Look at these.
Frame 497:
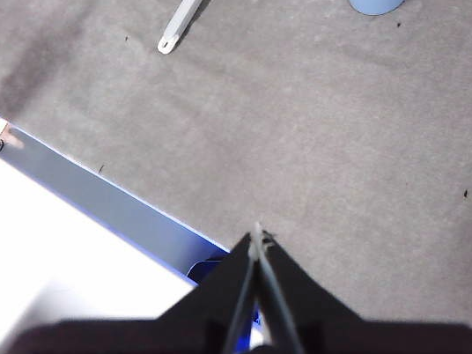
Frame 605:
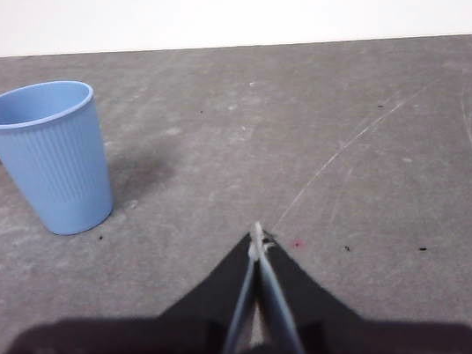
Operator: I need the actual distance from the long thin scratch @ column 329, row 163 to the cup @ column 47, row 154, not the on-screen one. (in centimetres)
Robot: Approximately 24.4 cm.
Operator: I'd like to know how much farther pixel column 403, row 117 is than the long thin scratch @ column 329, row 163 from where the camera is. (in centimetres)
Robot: Approximately 5.8 cm.
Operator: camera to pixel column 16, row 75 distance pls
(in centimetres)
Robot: Approximately 71.6 cm.
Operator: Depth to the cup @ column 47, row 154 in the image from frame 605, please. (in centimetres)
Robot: Approximately 26.3 cm.
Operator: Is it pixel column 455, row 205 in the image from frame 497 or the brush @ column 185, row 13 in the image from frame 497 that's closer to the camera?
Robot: Pixel column 455, row 205 in the image from frame 497.
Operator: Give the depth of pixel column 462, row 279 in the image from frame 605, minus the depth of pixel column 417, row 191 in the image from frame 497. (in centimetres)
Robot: -6.1 cm.
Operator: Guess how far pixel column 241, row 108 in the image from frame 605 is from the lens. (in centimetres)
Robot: Approximately 51.4 cm.
